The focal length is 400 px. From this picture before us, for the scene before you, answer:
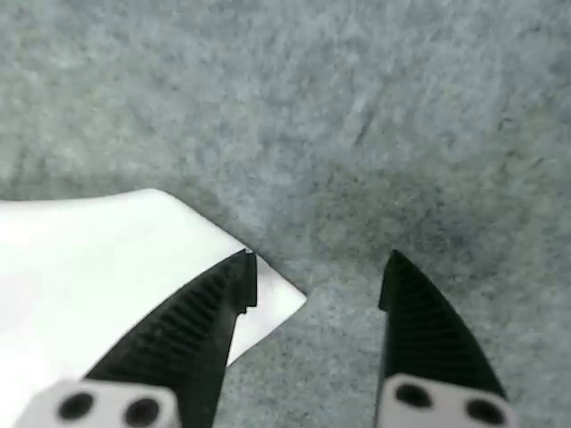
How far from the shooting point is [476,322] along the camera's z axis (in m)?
0.135

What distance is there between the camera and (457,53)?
0.103m

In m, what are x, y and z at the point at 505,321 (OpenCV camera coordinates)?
(0.074, 0.037, 0.135)

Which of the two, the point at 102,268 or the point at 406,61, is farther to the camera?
the point at 102,268

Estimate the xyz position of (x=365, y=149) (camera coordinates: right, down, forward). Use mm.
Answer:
(24, -17, 113)

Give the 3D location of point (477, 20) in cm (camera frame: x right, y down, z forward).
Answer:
(4.9, -4.6, 10.0)

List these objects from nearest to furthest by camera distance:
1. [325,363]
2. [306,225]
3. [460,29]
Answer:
[460,29] < [306,225] < [325,363]

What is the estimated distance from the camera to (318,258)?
0.128m

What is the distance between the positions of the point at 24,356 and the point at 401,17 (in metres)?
0.163

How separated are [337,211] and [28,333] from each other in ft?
0.375

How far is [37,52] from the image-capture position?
0.106 meters

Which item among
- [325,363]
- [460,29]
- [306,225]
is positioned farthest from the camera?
[325,363]

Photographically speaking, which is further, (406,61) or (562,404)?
(562,404)

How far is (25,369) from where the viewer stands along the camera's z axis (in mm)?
147

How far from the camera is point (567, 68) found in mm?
103

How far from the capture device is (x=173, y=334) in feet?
0.307

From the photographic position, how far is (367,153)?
4.49 inches

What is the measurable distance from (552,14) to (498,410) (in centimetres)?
9.2

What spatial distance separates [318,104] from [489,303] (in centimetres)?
8.5

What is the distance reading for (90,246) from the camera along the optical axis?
0.417 feet

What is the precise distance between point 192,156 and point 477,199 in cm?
8.3

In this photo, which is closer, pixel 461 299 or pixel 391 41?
pixel 391 41

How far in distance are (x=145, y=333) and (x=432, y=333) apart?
0.213 feet
